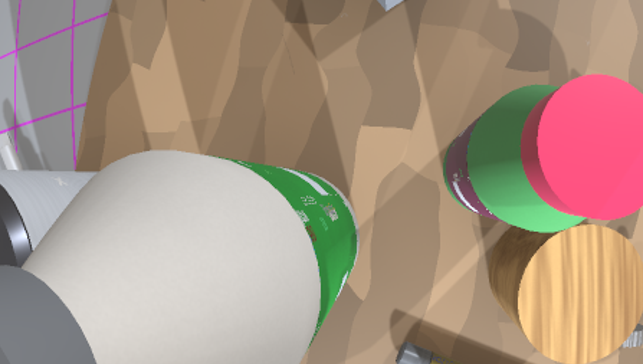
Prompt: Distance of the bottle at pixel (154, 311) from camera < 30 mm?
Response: No

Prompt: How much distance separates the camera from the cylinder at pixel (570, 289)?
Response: It's 14.7 cm away.

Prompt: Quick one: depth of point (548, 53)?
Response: 20.3 cm from the camera.

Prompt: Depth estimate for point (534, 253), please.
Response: I'd estimate 15.0 cm.

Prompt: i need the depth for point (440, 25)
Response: 21.2 cm, roughly.

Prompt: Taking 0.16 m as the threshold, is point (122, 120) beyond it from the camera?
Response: Yes

